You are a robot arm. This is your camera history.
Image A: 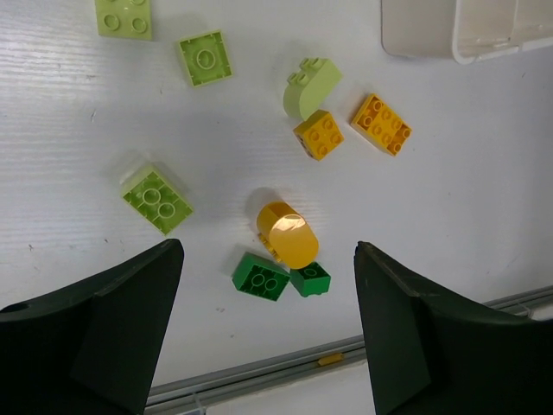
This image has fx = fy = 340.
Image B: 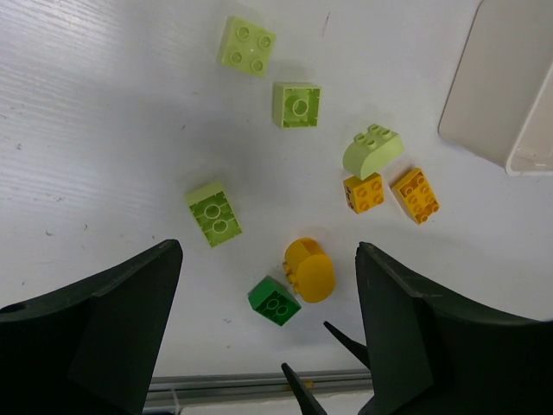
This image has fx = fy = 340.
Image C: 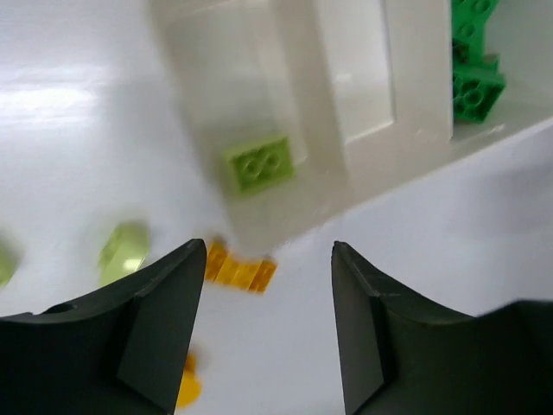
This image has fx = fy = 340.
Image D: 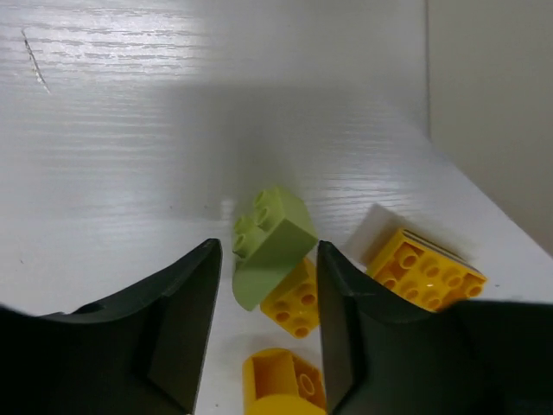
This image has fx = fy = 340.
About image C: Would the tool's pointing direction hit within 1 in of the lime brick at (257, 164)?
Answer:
no
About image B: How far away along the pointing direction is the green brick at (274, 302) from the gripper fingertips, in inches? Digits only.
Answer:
2.6
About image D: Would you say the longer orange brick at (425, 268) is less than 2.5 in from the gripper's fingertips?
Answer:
no
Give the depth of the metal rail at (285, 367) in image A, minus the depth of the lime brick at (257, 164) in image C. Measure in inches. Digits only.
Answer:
6.8
